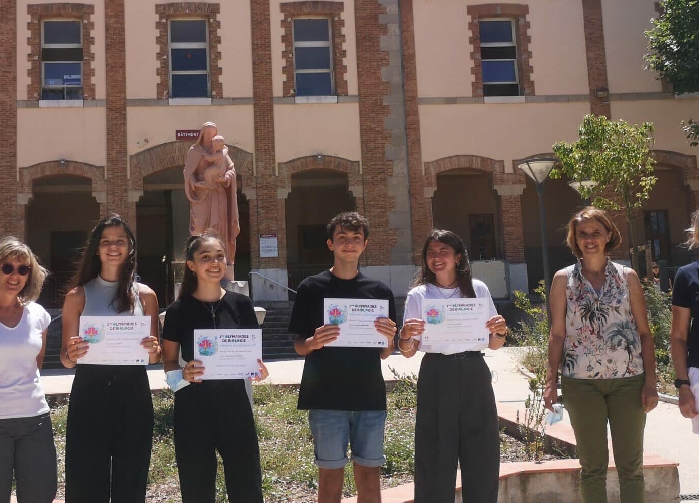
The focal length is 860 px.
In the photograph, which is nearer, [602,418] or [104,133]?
[602,418]

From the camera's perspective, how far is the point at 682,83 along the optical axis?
847 inches

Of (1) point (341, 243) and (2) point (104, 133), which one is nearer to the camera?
(1) point (341, 243)

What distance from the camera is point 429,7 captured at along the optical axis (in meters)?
22.1

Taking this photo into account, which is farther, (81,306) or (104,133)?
(104,133)

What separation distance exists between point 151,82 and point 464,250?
56.1 ft

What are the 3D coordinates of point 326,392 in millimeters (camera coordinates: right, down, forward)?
(-118, 689, 4271)

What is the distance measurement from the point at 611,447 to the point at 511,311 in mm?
14518

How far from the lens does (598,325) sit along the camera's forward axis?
4.70 meters

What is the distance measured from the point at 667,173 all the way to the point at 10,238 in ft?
79.3

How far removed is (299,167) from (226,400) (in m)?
17.0

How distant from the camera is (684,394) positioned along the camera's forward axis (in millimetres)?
4799

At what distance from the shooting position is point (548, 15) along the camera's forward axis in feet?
74.3

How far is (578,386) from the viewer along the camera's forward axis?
4.75 metres

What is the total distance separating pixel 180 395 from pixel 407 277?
675 inches

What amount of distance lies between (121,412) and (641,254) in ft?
74.4

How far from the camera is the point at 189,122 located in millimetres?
20547

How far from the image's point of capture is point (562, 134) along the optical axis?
73.7 feet

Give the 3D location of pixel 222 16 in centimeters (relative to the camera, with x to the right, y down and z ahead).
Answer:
(-316, -584, 2096)

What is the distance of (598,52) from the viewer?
74.8 feet

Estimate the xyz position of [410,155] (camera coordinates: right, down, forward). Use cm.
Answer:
(149, -240, 2164)
